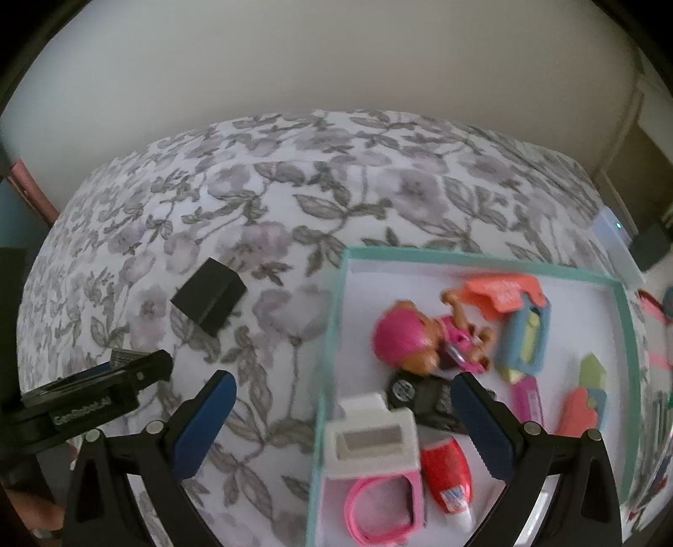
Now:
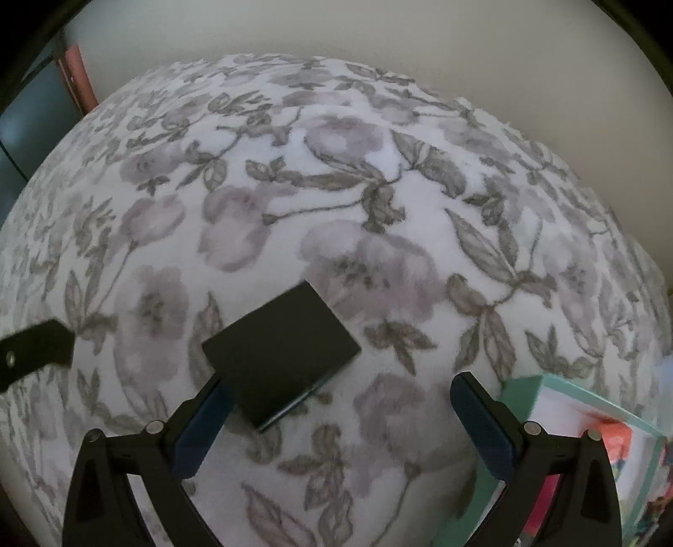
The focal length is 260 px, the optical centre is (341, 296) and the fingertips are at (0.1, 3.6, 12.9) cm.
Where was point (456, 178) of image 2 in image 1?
[297, 173]
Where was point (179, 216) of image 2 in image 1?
[152, 259]
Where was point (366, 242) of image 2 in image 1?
[246, 232]
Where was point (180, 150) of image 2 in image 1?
[142, 224]
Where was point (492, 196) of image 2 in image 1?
[323, 172]
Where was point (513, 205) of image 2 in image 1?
[339, 170]
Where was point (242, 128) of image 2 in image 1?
[173, 198]
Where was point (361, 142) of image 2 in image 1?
[238, 180]
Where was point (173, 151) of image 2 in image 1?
[138, 225]
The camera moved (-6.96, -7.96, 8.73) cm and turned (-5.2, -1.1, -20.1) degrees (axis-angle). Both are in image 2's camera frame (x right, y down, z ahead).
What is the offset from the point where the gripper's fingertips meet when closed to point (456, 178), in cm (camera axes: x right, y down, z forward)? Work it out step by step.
Same point in image 1: (297, 173)
Lens distortion: too large to triangulate
Estimated depth: about 15.2 cm
Right of the camera: about 7.9 cm
Down from the camera: about -8.1 cm
From the fingertips = (right, down, depth) - fingertips = (7.9, -8.1, 15.2) - (0.1, 3.6, 12.9) = (7.8, -11.7, 2.3) cm
Between the fingers? no
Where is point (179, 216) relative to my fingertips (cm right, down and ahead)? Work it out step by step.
Same point in image 1: (152, 259)
Lens distortion: too large to triangulate
Estimated depth: about 14.3 cm
Right of the camera: about -10.8 cm
Down from the camera: about -5.3 cm
From the fingertips = (right, down, depth) - fingertips = (-10.8, -5.3, 14.3) - (0.1, 3.6, 12.9) = (-10.9, -8.9, 1.4) cm
Between the fingers? no
